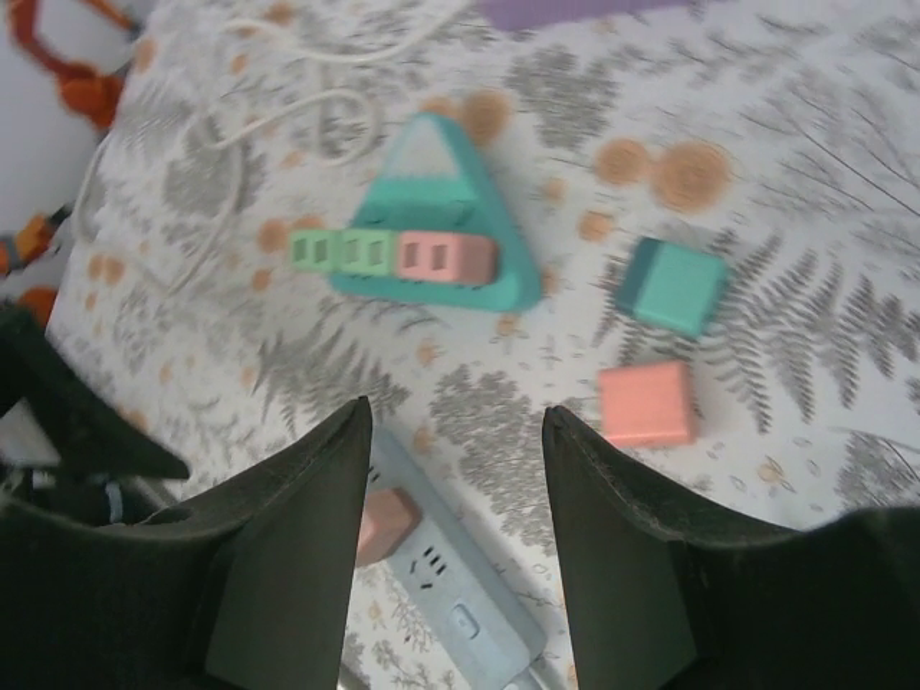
[request] Say the depth of the strip at (467, 611). A rough figure will do.
[reply] 31 cm, roughly.
